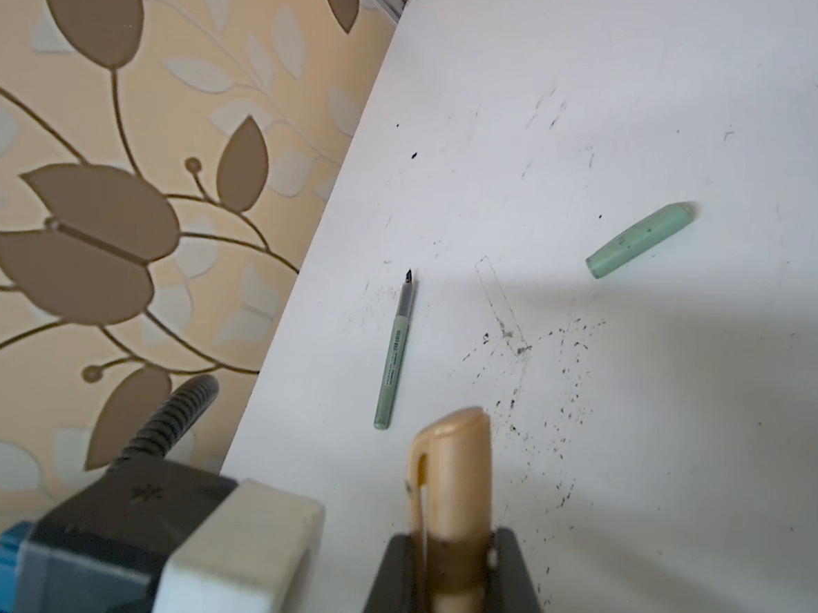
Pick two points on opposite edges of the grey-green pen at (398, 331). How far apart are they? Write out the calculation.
True size ≈ 12.1 cm
Endpoints: (379, 429), (411, 271)
Size in the image = √((411 - 379)² + (429 - 271)²) = 161 px
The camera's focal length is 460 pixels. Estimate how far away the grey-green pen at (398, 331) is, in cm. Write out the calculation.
Depth = focal length · true size / size in the image = 460 · 12.1 / 161 = 34.6 cm
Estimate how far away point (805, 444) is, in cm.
18.2
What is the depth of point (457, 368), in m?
0.319
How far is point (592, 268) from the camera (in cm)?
26.7
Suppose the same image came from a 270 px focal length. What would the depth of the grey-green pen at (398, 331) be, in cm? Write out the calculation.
Depth = focal length · true size / size in the image = 270 · 12.1 / 161 = 20.3 cm
